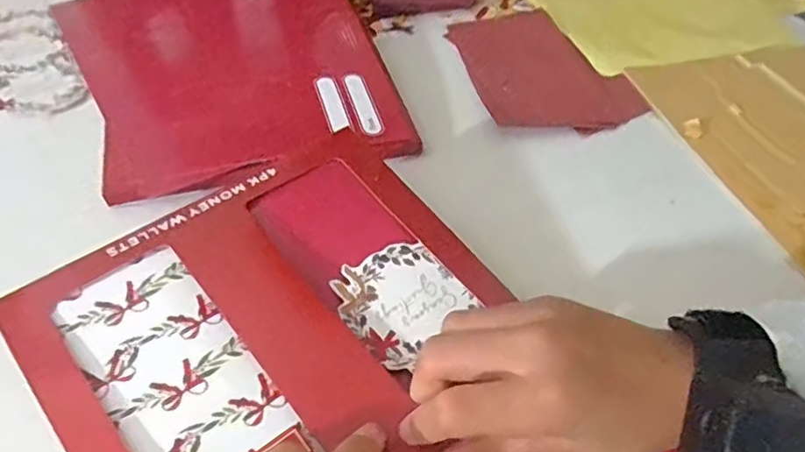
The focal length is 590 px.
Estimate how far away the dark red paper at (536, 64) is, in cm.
47.6
